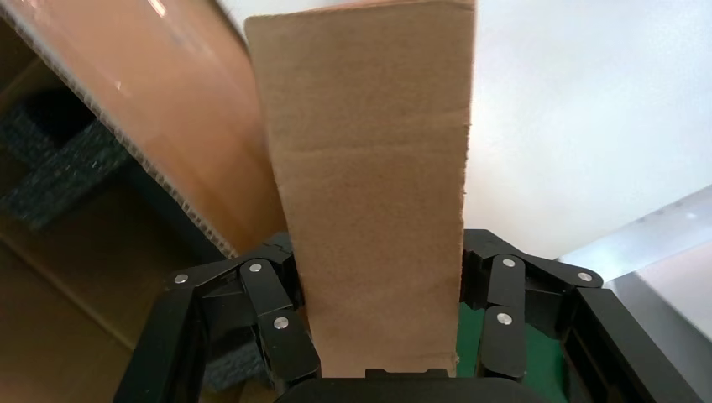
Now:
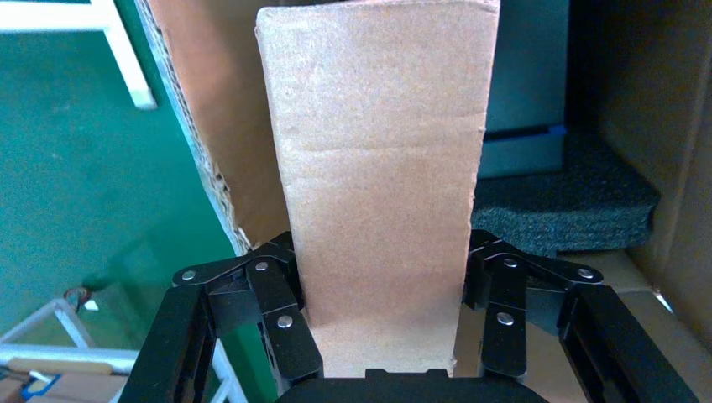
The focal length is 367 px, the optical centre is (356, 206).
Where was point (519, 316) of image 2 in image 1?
on the gripper
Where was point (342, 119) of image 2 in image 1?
moved
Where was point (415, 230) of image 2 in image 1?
moved
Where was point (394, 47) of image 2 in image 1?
moved
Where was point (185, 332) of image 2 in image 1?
on the gripper
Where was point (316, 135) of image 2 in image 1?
moved
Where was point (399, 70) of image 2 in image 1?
moved
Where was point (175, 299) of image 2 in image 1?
on the gripper
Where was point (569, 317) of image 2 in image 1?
on the gripper
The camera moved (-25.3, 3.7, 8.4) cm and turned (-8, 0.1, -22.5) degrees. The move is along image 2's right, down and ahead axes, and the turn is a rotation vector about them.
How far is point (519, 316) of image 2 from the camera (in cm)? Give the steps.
Match in image 1: it moves with the camera, so can't triangulate
Estimated depth ≈ 9.6 cm
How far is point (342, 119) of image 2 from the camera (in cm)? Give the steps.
Match in image 1: it moved, so can't triangulate
Estimated depth ≈ 10.1 cm
